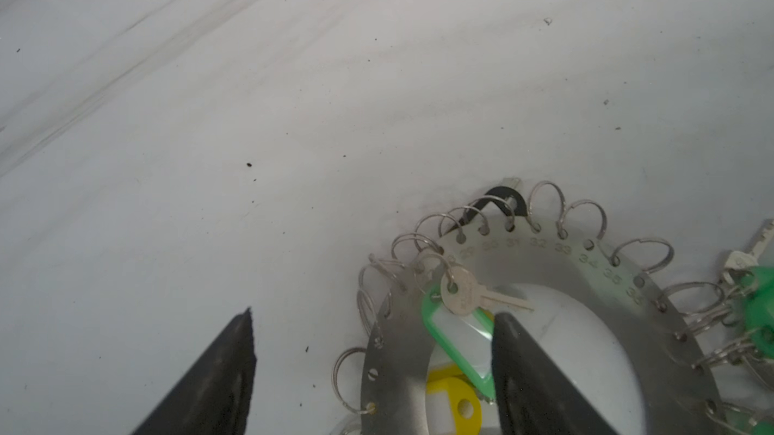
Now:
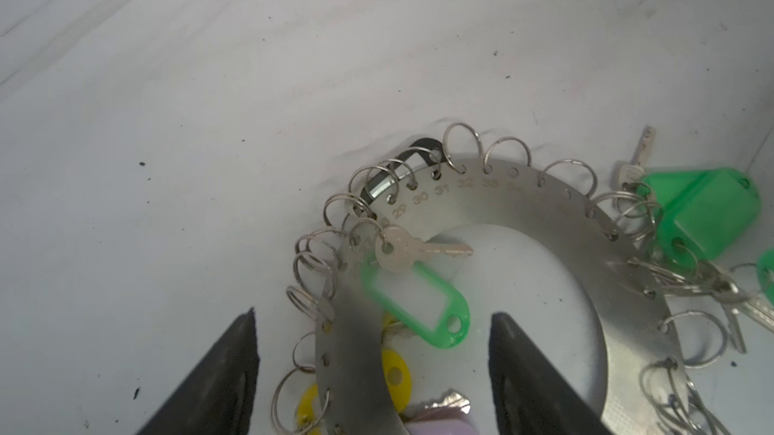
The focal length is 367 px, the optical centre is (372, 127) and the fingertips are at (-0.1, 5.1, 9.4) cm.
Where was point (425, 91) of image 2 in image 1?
[529, 131]
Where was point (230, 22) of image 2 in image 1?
[336, 40]
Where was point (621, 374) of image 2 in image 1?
out of view
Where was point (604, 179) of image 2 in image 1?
[702, 262]
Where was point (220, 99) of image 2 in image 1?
[318, 114]
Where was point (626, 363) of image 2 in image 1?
out of view
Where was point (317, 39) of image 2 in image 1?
[415, 67]
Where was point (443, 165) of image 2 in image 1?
[517, 219]
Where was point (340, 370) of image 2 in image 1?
[387, 389]
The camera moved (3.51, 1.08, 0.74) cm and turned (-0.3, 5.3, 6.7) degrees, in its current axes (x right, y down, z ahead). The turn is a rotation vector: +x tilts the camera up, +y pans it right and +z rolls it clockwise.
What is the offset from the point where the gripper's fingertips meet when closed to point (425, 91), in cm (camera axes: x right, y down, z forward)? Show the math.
In image 1: (529, 131)
Lens distortion: small
Without the rotation = (529, 131) rotated by (0.3, -5.3, -6.7) degrees = (490, 113)
Disparity in x = 490 - 425 = 65 px
Pixels from centre = 490 - 372 = 118 px
Depth = (focal length * move right - pixels from centre * move ahead) / disparity = (367 * 3.51 - 118 * 0.74) / 65 = (1288.17 - 87.32) / 65 = 1200.85 / 65 = 18.5 cm
Right of the camera = (x - centre x) * depth / focal length = (425 - 372) * 18.5 / 367 = 2.7 cm
Down from the camera = (y - centre y) * depth / focal length = (91 - 127) * 18.5 / 367 = -1.8 cm
From the fingertips = (right, down, depth) - fingertips = (2.7, -1.8, 18.5) - (-0.1, 5.1, 9.4) = (2.8, -6.9, 9.1) cm
Between the fingers? no
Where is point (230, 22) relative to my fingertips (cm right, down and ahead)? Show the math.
In image 1: (336, 40)
Lens distortion: small
Without the rotation = (336, 40) rotated by (0.3, -5.3, -6.7) degrees = (291, 44)
Disparity in x = 291 - 230 = 61 px
Pixels from centre = 291 - 372 = -81 px
Depth = (focal length * move right - pixels from centre * move ahead) / disparity = (367 * 3.51 - (-81) * 0.74) / 61 = (1288.17 - (-59.94)) / 61 = 1348.11 / 61 = 22.1 cm
Right of the camera ~ -8.6 cm
Down from the camera ~ -5.9 cm
From the fingertips = (right, down, depth) - fingertips = (-8.6, -5.9, 22.1) - (-0.1, 5.1, 9.4) = (-8.5, -11.0, 12.7) cm
Between the fingers? no
